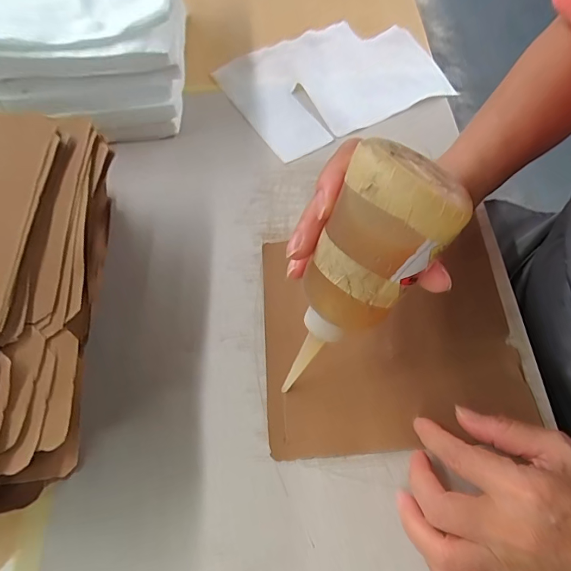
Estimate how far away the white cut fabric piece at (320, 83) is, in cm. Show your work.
Opposite edges: (243, 117), (420, 44)
True size ~ 22.0 cm
Size in pixels = sqrt((420 - 243)**2 + (117 - 44)**2) = 191 px
Focal length ~ 420 px
Depth = focal length * true size / size in pixels = 420 * 22.0 / 191 = 48.4 cm
